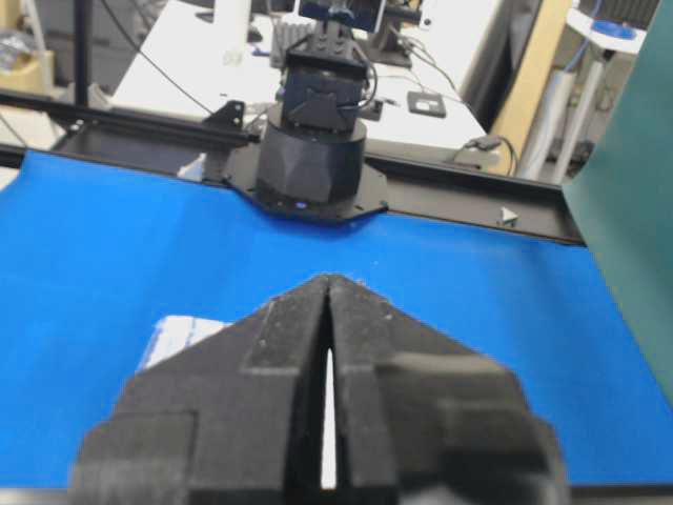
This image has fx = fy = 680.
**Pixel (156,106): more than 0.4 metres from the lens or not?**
Yes

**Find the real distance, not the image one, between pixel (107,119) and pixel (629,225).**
0.679 metres

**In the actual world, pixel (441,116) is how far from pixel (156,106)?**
0.522 metres

